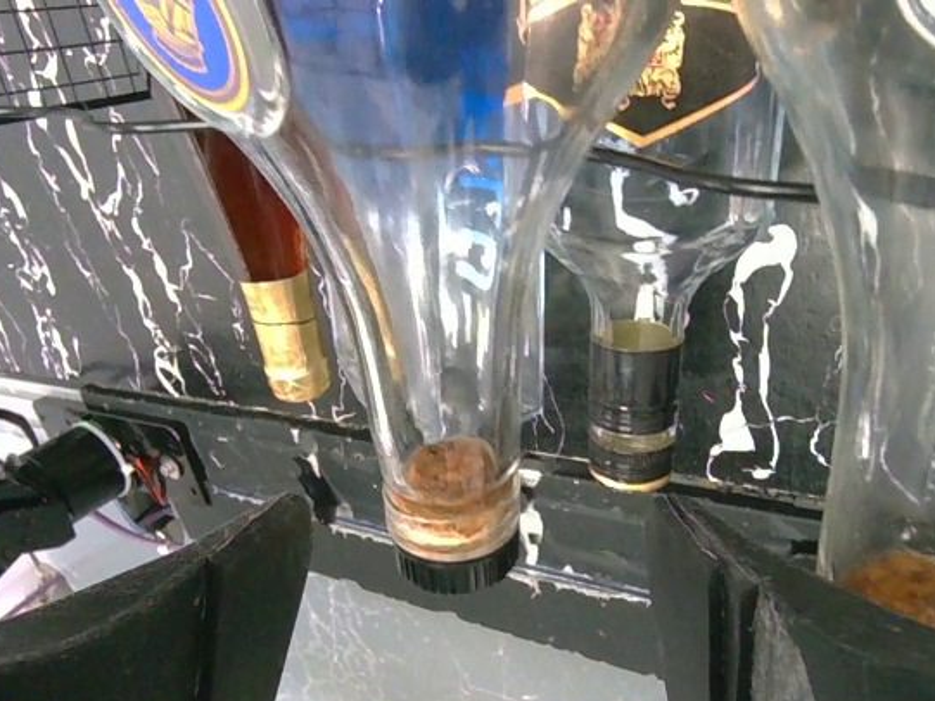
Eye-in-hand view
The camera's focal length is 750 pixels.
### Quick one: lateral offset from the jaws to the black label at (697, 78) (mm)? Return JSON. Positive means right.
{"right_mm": 50}

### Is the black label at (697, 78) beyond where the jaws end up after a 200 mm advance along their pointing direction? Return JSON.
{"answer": false}

